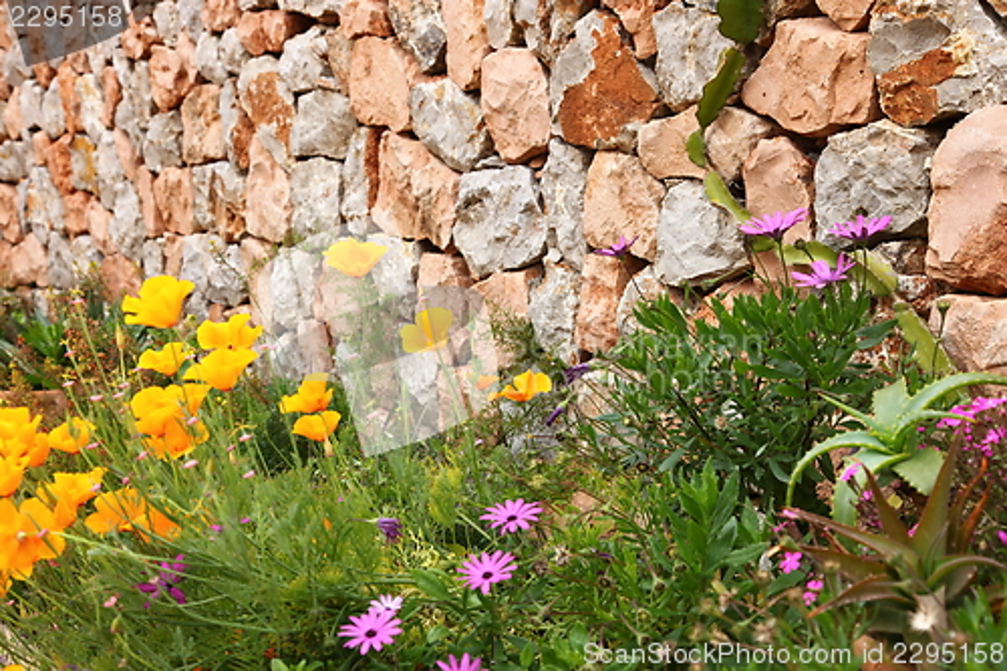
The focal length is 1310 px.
Can you measure the yellow flower seen at [222, 367] to the purple daisy flower seen at [774, 222]? Round it.

roughly 0.6 meters

From this vantage point, how far off is the pink daisy flower seen at [512, 516]? Round it.

Approximately 1.2 meters.

What's the depth to the purple daisy flower seen at [774, 222]? Round it.

I'd say 1.3 meters.

